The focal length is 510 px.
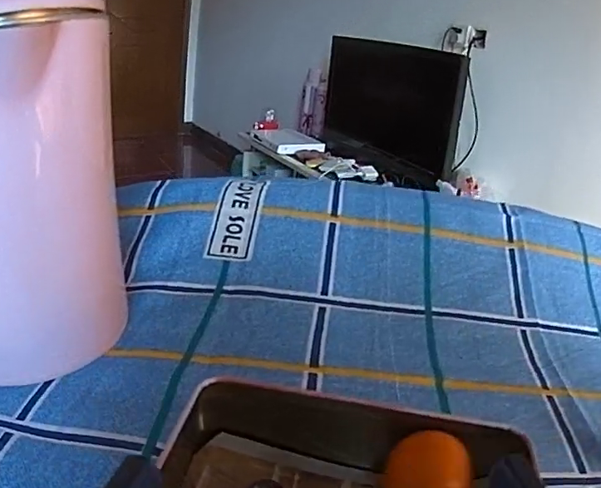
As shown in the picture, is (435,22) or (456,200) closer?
(456,200)

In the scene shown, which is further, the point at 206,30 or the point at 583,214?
the point at 206,30

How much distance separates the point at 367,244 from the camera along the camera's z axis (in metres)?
0.405

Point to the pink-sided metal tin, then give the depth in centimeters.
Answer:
[204, 417], 22.0 centimeters

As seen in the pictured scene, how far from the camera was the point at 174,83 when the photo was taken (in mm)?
4266

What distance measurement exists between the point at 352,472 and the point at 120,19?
14.293ft

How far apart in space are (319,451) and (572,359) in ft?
0.733

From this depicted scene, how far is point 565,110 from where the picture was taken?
1378 mm

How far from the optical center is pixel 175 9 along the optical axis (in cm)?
398.6

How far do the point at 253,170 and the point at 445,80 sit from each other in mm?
1136

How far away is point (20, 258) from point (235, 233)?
7.43 inches

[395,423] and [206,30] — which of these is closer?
[395,423]

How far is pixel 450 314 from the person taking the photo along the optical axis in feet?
1.202

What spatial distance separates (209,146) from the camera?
3.976m

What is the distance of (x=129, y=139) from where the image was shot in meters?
4.222

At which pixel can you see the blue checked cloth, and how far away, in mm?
(504,309), 375 mm

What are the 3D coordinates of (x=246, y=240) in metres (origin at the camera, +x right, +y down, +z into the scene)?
(-0.043, -0.003, 0.401)

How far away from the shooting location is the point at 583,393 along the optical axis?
0.971 ft

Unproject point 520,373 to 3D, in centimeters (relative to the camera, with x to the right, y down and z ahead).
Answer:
(15.0, 8.4, 31.4)
